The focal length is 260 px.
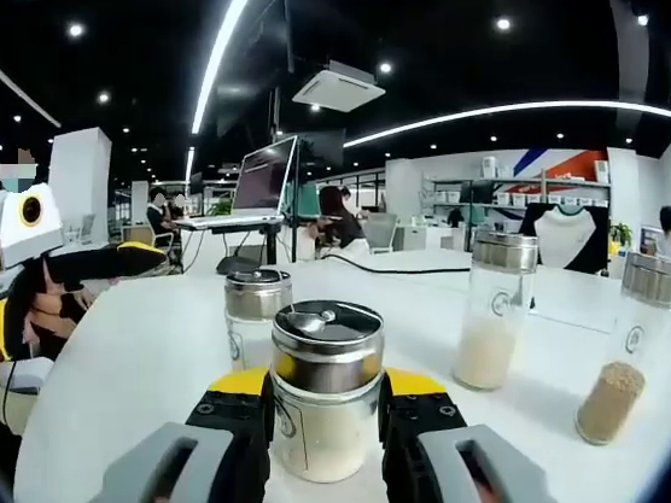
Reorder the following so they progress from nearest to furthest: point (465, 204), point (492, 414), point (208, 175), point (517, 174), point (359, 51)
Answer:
point (492, 414) < point (359, 51) < point (465, 204) < point (517, 174) < point (208, 175)

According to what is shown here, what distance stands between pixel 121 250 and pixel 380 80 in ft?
12.846

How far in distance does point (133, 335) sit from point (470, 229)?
3860mm

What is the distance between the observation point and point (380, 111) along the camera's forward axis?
4039 millimetres

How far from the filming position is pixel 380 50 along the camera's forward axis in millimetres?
2339

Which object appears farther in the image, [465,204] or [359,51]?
[465,204]

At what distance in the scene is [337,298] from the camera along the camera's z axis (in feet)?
1.268

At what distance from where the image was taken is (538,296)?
36.9cm

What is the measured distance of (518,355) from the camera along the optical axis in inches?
7.61

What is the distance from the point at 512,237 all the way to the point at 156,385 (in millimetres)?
280

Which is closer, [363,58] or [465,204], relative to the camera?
[363,58]

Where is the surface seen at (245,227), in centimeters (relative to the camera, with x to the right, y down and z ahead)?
(-25.4, -6.9, 69.0)

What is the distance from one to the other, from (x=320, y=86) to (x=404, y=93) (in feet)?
5.038

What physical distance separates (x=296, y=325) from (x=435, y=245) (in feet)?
11.468

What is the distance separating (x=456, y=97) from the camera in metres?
3.135

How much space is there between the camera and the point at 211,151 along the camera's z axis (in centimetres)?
538.2

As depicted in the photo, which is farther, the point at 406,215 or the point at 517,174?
the point at 406,215

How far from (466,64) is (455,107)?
50.02 inches

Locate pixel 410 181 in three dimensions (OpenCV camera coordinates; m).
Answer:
(1.695, -1.572, 5.402)

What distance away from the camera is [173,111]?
330.9cm

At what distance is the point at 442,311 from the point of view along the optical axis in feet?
1.079

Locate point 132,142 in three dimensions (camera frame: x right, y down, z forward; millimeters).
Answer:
(-4617, -2534, 4041)

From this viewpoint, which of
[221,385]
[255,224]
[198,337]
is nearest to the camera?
[221,385]
